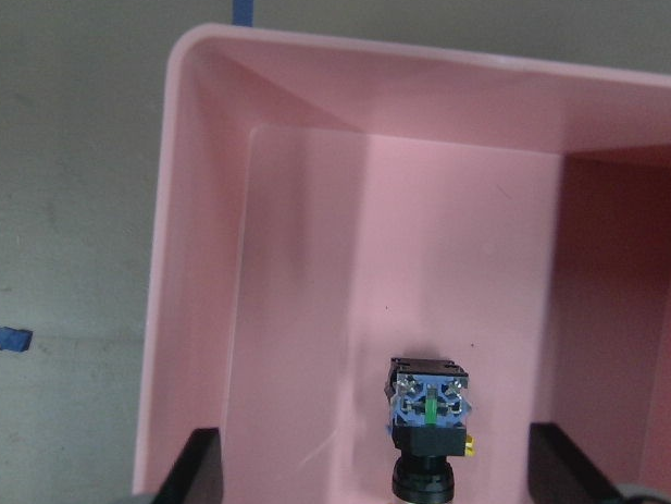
please estimate depth for pixel (187, 397)
A: 93 cm
B: 42 cm
C: 203 cm
D: 19 cm
D
please estimate depth for pixel (486, 433)
A: 17 cm
B: 38 cm
C: 26 cm
D: 12 cm
C
please estimate depth for pixel (249, 22)
A: 25 cm
B: 17 cm
C: 12 cm
A
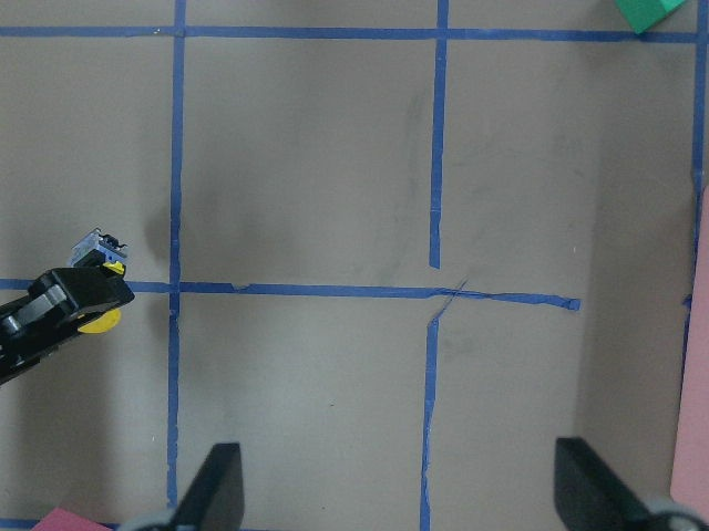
please estimate depth for pixel (583, 44)
A: 46 cm
B: 83 cm
C: 147 cm
A
please estimate depth for pixel (142, 280)
A: 28 cm
B: 48 cm
B
please estimate depth for pixel (531, 403)
A: 178 cm
B: 48 cm
C: 92 cm
B
